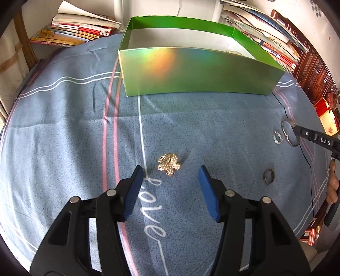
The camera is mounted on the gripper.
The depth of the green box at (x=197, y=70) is 6 in.
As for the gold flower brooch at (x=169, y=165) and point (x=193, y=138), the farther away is point (x=193, y=138).
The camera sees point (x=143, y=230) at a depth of 4 in.
